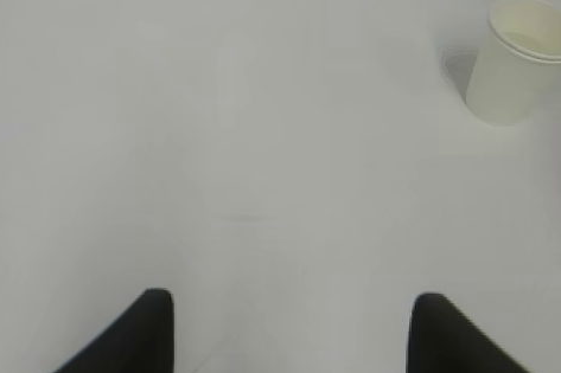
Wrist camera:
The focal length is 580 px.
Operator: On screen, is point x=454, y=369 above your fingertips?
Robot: no
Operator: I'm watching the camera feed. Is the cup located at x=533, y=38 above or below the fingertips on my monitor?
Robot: above
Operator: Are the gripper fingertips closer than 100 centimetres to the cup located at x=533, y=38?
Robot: yes
